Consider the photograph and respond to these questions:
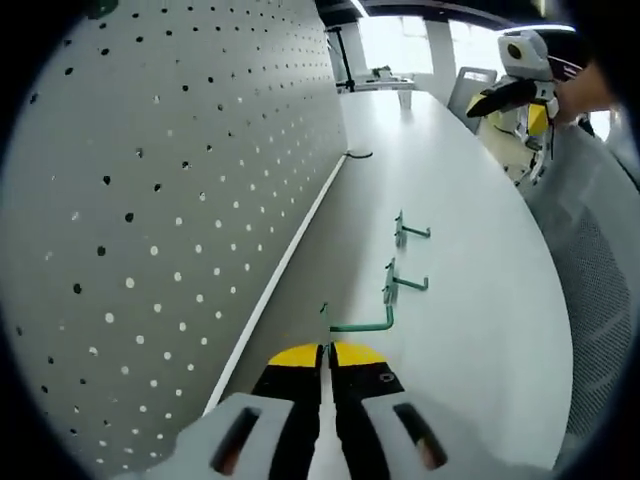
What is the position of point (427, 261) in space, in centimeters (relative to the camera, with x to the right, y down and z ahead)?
(11.2, 1.8, 20.7)

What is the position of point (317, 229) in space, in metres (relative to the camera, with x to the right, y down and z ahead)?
(-0.007, -0.020, 0.278)

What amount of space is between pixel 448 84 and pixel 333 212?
5830 millimetres

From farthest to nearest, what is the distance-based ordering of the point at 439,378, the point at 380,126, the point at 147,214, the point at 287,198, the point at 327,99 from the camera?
1. the point at 380,126
2. the point at 327,99
3. the point at 287,198
4. the point at 439,378
5. the point at 147,214

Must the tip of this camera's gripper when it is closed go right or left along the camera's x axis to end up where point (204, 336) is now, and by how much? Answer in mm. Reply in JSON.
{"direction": "left", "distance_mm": 91}

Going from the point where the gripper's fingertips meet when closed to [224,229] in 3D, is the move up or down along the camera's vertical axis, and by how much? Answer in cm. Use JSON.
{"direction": "up", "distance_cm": 6.2}

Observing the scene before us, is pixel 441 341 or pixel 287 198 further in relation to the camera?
pixel 287 198

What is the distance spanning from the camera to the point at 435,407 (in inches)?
1.81

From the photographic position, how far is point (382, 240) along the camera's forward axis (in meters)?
0.241

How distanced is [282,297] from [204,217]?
0.117 m

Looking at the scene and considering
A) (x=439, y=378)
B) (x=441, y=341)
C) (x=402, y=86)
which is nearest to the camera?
(x=439, y=378)

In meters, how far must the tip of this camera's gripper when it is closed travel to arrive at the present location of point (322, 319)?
0.066

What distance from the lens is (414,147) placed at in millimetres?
417

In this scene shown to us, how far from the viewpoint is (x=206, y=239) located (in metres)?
0.138

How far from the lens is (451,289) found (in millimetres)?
177

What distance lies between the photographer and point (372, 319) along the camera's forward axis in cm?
17.8

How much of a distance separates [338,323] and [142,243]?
16.6 centimetres

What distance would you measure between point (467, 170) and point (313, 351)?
40.7 cm

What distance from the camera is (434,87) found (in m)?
3.583

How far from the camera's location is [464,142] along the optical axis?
0.412m

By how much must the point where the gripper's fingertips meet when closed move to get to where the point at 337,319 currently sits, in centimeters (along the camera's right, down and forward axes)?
(1.6, 1.8, 6.0)

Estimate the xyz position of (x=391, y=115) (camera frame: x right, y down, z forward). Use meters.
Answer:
(0.259, -0.489, 0.666)

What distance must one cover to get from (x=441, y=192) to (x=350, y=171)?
171 millimetres

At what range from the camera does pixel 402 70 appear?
353.8 cm

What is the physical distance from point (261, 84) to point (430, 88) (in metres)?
5.729

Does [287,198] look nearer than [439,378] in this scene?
No

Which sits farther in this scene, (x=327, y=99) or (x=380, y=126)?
(x=380, y=126)
